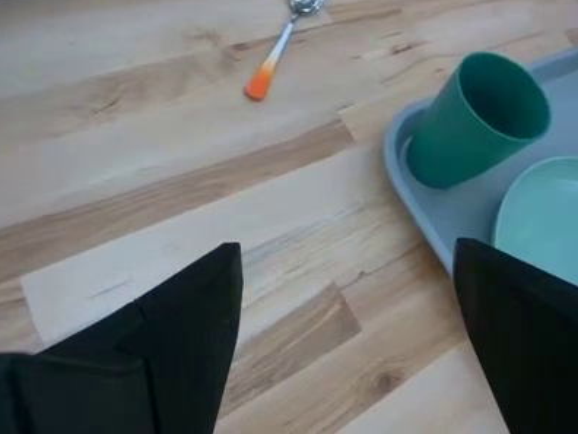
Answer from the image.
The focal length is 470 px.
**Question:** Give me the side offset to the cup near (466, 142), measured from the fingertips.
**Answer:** 0.103 metres right

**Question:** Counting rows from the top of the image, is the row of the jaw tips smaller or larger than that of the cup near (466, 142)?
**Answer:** Larger

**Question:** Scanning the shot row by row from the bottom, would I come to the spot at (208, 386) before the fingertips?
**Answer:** Yes

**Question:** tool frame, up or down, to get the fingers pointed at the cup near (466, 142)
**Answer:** Down

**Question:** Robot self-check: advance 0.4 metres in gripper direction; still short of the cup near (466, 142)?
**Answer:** No

